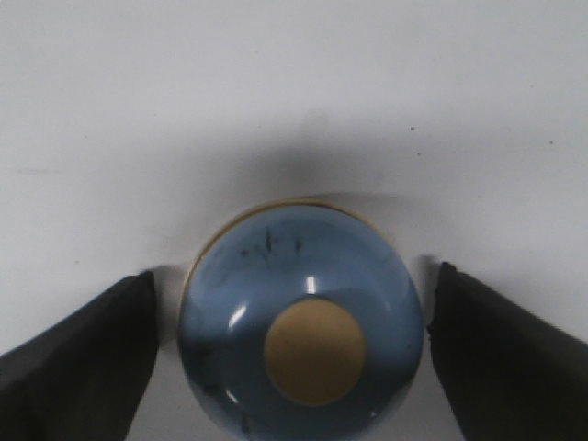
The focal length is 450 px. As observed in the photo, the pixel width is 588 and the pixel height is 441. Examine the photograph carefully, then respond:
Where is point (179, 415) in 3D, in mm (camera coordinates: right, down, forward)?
(-32, 61, 128)

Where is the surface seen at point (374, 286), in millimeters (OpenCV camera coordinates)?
(17, 19, 98)

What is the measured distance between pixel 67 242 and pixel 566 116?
0.153 metres

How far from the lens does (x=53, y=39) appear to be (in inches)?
5.20

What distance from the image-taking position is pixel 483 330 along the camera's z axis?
3.57 inches

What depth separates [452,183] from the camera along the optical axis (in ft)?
0.448

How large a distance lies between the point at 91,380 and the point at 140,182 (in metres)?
0.063

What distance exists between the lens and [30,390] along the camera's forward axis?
6.5cm

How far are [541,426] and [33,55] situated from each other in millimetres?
151

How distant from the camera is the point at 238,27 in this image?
5.34 inches

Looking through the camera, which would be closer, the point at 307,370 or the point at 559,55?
the point at 307,370

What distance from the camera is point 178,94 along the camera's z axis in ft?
0.437

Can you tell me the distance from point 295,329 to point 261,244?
2.0 centimetres

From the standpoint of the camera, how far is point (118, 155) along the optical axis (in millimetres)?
131

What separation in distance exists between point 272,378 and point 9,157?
3.89 inches

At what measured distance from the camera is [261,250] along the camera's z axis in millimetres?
99

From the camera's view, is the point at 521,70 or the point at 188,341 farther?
the point at 521,70

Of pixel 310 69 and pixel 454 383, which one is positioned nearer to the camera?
pixel 454 383

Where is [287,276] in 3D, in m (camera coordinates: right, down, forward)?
(-0.002, 0.016, 0.095)

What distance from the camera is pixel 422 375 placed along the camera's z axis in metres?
0.133

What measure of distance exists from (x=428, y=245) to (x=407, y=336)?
0.041m
